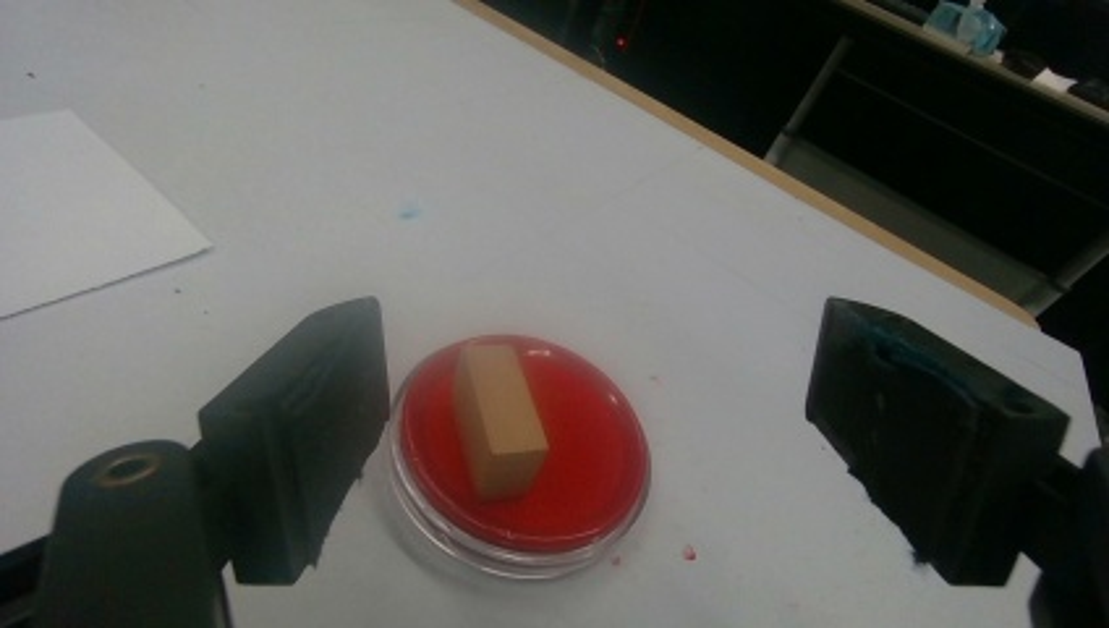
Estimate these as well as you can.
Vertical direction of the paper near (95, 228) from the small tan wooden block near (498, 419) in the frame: up
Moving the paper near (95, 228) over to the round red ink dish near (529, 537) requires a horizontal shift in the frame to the right.
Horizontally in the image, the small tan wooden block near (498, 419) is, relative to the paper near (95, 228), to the right.
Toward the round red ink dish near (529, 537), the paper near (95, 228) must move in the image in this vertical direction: down.
